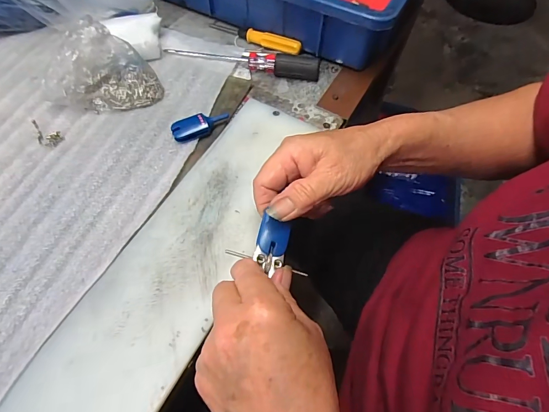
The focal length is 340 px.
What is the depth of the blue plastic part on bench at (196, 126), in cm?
34.1
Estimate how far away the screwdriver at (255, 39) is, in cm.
41.5
